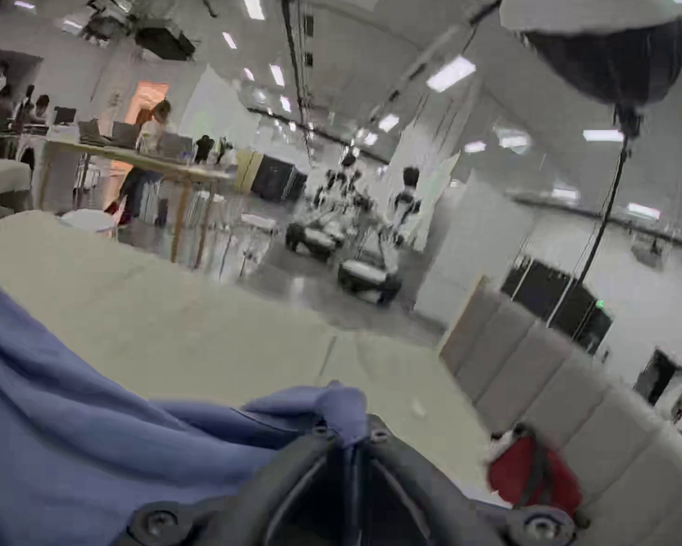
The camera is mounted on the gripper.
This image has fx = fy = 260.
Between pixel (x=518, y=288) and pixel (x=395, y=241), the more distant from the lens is pixel (x=518, y=288).
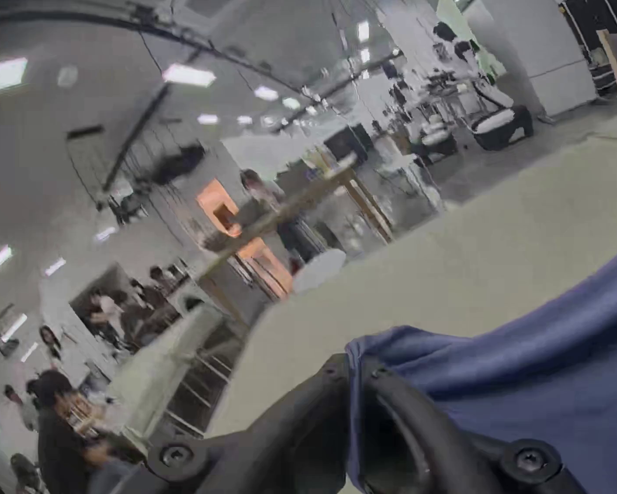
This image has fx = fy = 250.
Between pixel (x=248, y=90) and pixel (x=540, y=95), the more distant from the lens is pixel (x=248, y=90).
